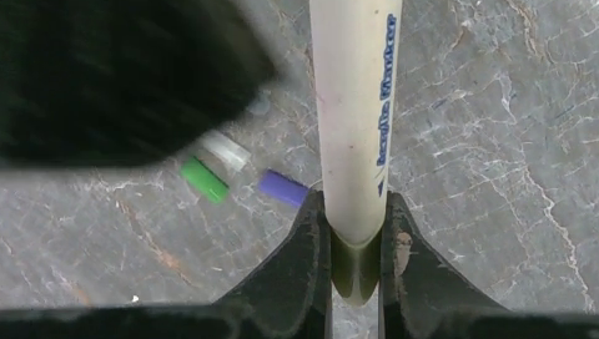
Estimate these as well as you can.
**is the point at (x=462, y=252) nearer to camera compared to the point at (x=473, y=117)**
Nope.

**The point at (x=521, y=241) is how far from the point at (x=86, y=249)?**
Roughly 30.1cm.

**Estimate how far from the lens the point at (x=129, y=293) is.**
The camera is 42.2cm from the point at (x=129, y=293).

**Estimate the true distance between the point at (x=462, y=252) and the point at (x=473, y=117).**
8.5cm

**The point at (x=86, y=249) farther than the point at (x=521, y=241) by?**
The point at (x=86, y=249) is 12.8cm farther back.

